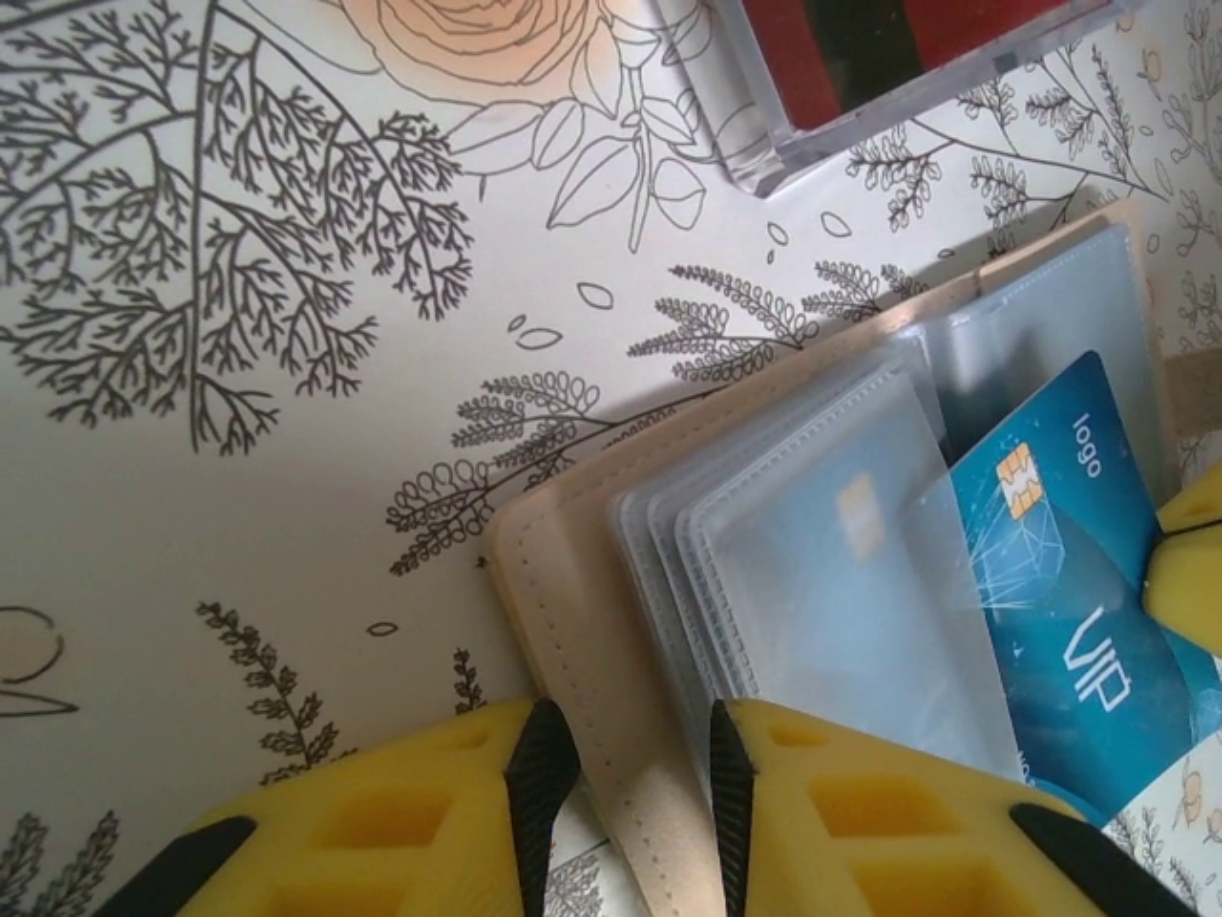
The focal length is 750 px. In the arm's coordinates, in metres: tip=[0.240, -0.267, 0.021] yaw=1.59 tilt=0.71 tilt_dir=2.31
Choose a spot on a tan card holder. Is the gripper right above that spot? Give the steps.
Tan card holder: at (562, 577)
Spot straight below the gripper: (610, 720)
Gap right in the picture ≈ -0.007 m
Gap up in the picture ≈ 0.019 m
Picture right, in the arm's axes = (cos(yaw), sin(yaw)) = (cos(1.59), sin(1.59)) = (-0.019, 1.000)
Picture up, in the arm's axes = (-sin(yaw), cos(yaw)) = (-1.000, -0.019)
Move = gap right × picture right + gap up × picture up = -0.007 × (-0.019, 1.000) + 0.019 × (-1.000, -0.019) = (-0.019, -0.007) m
New position = tip + move = (0.240, -0.267) + (-0.019, -0.007) = (0.221, -0.274) m
Distance to move = √((-0.019)² + (-0.007)²) = 0.02025 m
Lined up (within 0.02 m)? 0.02025 ≥ 0.02, so no
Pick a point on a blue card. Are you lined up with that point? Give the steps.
Blue card: at (1114, 698)
Spot straight below the gripper: (610, 720)
Gap right in the picture ≈ 0.099 m
Gap up in the picture ≈ -0.012 m, ignoring height (the point only appears above the landing spot because of the viewpoint)
Picture right, in the arm's axes = (cos(yaw), sin(yaw)) = (cos(1.59), sin(1.59)) = (-0.019, 1.000)
Picture up, in the arm's axes = (-sin(yaw), cos(yaw)) = (-1.000, -0.019)
Move = gap right × picture right + gap up × picture up = 0.099 × (-0.019, 1.000) + (-0.012) × (-1.000, -0.019) = (0.010, 0.099) m
New position = tip + move = (0.240, -0.267) + (0.010, 0.099) = (0.250, -0.168) m
Distance to move = √(0.010² + 0.099²) = 0.100 m
Lined up (within 0.02 m)? 0.100 ≥ 0.02, so no
